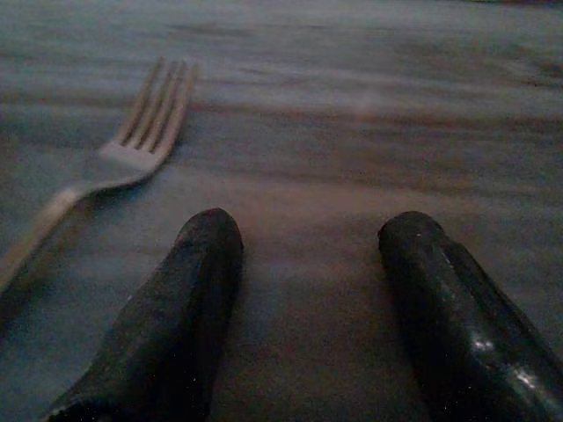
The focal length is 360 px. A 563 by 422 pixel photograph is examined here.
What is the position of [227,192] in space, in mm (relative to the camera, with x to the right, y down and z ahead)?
(-18, -5, 120)

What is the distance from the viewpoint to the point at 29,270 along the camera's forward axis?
95 mm

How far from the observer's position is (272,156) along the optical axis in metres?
0.132

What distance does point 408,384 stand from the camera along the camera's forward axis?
7.8 centimetres

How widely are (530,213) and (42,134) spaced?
0.176 m

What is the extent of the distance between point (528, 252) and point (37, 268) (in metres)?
0.140

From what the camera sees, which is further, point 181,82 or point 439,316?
point 181,82

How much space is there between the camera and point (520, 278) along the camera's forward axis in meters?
0.099

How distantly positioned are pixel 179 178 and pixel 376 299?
75 millimetres

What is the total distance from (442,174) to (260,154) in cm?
6.7

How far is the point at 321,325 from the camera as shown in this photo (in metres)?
0.089

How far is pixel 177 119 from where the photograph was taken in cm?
14.1

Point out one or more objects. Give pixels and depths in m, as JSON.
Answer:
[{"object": "fork", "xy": [132, 150], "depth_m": 0.128}]

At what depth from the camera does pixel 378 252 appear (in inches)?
4.08

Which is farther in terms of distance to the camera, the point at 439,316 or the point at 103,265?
the point at 103,265

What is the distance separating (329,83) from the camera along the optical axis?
162 millimetres

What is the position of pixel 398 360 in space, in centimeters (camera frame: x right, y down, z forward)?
(2.8, 3.6, 8.2)

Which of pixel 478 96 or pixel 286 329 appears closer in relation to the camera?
pixel 286 329
